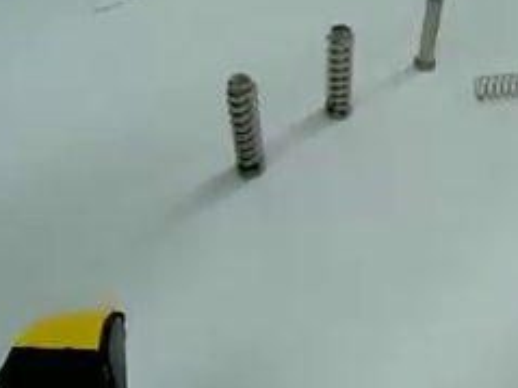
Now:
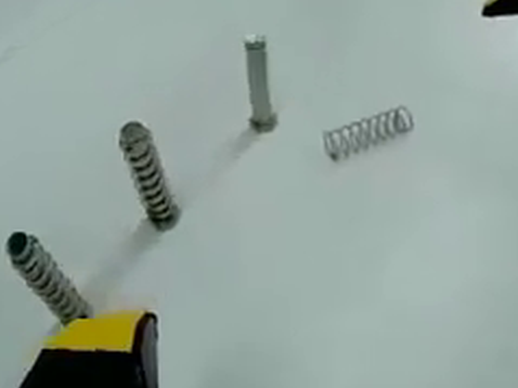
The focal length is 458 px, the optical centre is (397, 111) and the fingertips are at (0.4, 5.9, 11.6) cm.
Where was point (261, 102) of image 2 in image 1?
[428, 46]
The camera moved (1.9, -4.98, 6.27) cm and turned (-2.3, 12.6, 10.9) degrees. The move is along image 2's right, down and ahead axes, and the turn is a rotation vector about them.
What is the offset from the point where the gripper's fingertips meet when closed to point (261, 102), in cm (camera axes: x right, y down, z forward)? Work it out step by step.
Same point in image 1: (428, 46)
Lens distortion: small
Without the rotation = (428, 46) rotated by (2.3, -12.6, -10.9) degrees = (312, 31)
Parallax in y = 31 - 102 = -71 px
Pixels from centre = 31 - 111 = -80 px
Depth = (focal length · move down - pixels from centre · move ahead) / parallax = (458 · (-4.98) - (-80) · 6.27) / (-71) = (-2280.84 - (-501.6)) / (-71) = -1779.24 / (-71) = 25.1 cm
Right of the camera ≈ -7.7 cm
Down from the camera ≈ -0.5 cm
From the fingertips = (right, down, depth) - fingertips = (-7.7, -0.5, 25.1) - (0.4, 5.9, 11.6) = (-8.1, -6.4, 13.5) cm
Is that point where the fingertips would close? no
